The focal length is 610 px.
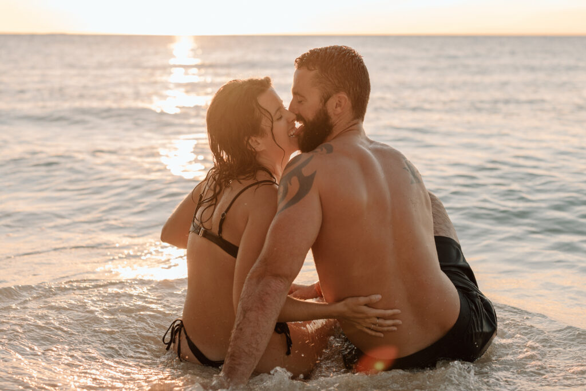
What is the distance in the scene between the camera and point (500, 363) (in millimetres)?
3785

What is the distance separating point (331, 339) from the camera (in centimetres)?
371

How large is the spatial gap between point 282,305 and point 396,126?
47.6ft

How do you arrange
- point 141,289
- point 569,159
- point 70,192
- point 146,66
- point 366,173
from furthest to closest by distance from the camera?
point 146,66 → point 569,159 → point 70,192 → point 141,289 → point 366,173

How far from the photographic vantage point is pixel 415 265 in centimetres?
311

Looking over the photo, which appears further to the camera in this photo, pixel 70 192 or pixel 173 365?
pixel 70 192

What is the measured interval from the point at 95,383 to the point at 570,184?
8.00 m

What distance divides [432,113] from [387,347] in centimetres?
1745

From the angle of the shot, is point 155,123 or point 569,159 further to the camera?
point 155,123

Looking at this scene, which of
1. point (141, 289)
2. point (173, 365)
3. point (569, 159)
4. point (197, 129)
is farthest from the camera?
point (197, 129)

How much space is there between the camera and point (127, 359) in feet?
12.6

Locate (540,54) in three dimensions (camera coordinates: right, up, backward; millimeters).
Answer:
(28874, 16490, -70688)

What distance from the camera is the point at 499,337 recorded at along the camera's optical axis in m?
4.27

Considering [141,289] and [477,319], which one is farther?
[141,289]

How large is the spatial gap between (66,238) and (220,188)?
12.9ft

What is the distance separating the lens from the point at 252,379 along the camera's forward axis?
10.4 feet

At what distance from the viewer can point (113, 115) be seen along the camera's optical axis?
19.2m

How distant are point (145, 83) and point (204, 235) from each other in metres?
32.9

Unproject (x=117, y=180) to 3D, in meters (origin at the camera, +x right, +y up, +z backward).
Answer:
(-2.82, 0.25, -9.71)

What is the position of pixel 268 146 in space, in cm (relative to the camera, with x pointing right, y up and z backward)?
(-14, 28, -341)

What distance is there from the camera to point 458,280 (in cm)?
362

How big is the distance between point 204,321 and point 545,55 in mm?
71101

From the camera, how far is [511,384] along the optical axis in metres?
3.51
